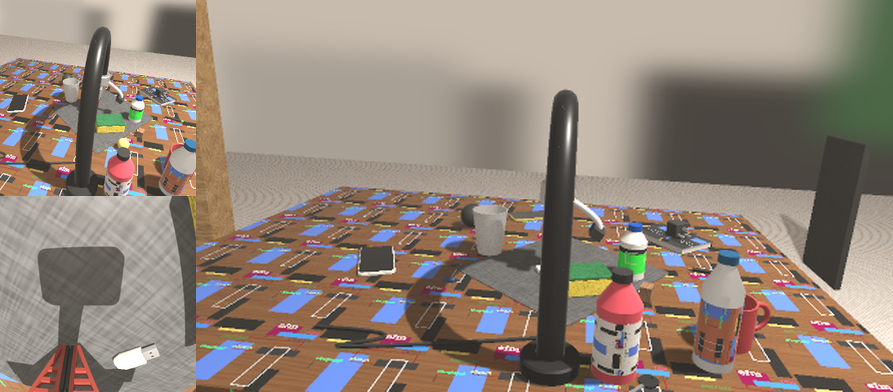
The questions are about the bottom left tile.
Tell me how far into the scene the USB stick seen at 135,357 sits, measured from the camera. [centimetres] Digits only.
11.4

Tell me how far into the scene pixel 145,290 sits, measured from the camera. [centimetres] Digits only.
9.4

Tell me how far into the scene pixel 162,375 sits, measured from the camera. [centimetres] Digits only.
14.8

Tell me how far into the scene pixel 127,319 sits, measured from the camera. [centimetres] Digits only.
10.6

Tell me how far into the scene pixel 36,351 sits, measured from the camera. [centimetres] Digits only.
13.0

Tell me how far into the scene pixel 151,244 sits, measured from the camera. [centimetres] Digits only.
7.9

